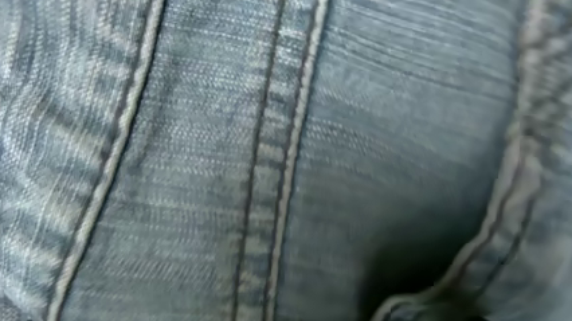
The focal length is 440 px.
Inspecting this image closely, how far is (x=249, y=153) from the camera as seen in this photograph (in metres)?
0.099

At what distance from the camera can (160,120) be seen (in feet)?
0.321

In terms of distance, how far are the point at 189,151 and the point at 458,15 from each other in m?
0.068

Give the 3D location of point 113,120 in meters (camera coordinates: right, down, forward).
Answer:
(-0.039, -0.009, 0.096)

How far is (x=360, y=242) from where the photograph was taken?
0.103 metres

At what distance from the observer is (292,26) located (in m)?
0.098

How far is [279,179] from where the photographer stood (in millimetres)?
100

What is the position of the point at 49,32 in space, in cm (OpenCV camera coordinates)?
(-5.4, -2.9, 9.8)

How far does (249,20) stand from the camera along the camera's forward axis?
98 millimetres

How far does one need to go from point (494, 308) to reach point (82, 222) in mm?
98

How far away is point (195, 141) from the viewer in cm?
9.9

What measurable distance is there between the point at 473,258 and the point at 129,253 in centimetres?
8.0

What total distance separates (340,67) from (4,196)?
84mm

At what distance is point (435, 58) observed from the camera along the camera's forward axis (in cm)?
10.2

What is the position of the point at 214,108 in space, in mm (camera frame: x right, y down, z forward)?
(-16, -12, 99)

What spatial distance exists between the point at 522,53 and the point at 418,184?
3.8 centimetres

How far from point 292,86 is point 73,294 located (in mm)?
68

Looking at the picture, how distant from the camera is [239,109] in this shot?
9.9 centimetres
